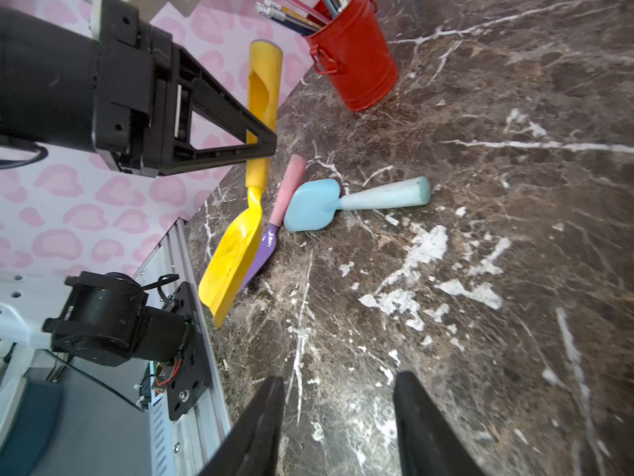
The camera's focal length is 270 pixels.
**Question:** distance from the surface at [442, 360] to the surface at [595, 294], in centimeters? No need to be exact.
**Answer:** I'd say 11cm.

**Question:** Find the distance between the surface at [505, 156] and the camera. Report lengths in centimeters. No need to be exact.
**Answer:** 23cm, roughly.

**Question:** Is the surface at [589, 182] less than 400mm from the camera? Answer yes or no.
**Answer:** Yes

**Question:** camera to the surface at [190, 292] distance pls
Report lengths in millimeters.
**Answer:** It's about 464mm away.

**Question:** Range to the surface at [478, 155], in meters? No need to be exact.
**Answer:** It's roughly 0.25m from the lens.

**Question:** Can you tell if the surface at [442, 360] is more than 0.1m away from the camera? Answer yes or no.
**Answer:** Yes

